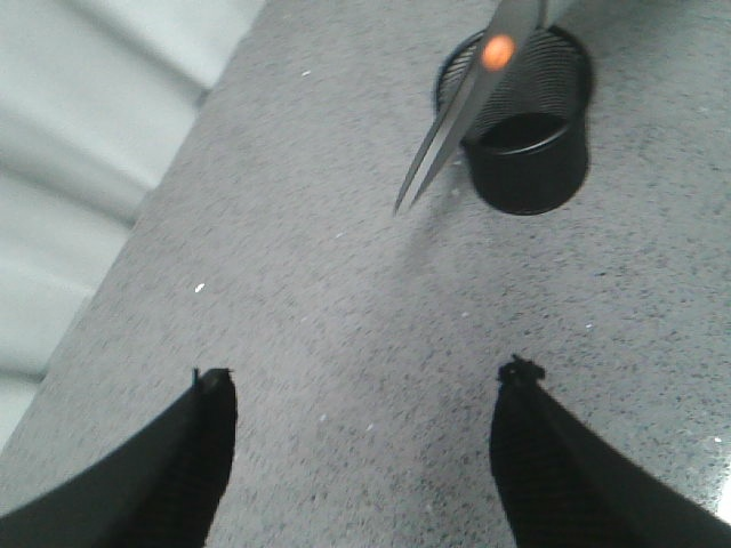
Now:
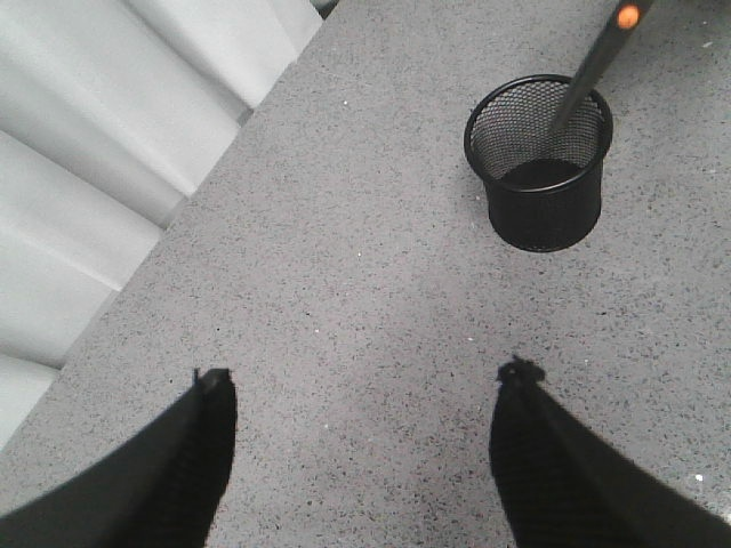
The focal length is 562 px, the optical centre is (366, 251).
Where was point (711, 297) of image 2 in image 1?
[715, 246]
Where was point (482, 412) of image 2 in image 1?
[484, 389]
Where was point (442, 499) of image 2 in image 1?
[450, 483]
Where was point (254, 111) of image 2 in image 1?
[209, 92]
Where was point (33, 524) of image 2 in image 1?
on the gripper
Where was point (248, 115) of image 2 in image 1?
[204, 98]
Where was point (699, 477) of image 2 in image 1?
[718, 439]
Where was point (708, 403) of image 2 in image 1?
[722, 360]
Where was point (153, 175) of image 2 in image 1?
[111, 171]
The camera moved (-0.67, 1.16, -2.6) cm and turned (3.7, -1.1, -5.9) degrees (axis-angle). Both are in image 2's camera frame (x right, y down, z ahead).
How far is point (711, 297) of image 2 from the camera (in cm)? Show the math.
Same point in image 1: (715, 246)
Lens distortion: small
With the camera's turn undone = (715, 246) rotated by (-3.7, 1.1, 5.9) degrees = (728, 319)
Parallax in y = 319 - 297 = 22 px
Pixels from centre = 319 - 251 = 68 px
Depth = (focal length * move down - pixels from centre * move ahead) / parallax = (562 * 1.16 - 68 * (-2.6)) / 22 = (651.92 - (-176.8)) / 22 = 828.72 / 22 = 37.7 cm
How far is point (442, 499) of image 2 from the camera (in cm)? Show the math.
Same point in image 1: (450, 483)
Lens distortion: small
With the camera's turn undone = (450, 483) rotated by (-3.7, 1.1, 5.9) degrees = (437, 536)
Parallax in y = 536 - 499 = 37 px
Pixels from centre = 536 - 251 = 285 px
Depth = (focal length * move down - pixels from centre * move ahead) / parallax = (562 * 1.16 - 285 * (-2.6)) / 37 = (651.92 - (-741)) / 37 = 1392.92 / 37 = 37.6 cm
